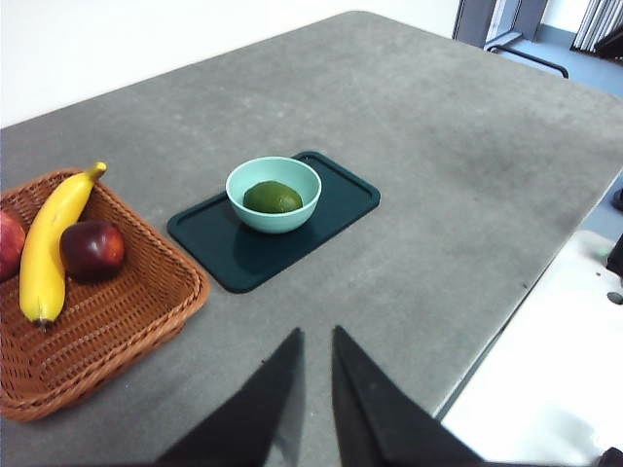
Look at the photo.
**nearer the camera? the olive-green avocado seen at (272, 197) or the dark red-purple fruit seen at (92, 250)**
dark red-purple fruit

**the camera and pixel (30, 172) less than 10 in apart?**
no

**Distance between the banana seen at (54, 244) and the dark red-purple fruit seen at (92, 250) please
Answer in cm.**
5.5

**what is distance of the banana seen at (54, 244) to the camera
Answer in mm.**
482

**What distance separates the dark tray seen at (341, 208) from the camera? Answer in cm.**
61.9

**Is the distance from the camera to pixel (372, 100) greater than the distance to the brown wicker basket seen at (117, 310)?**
yes

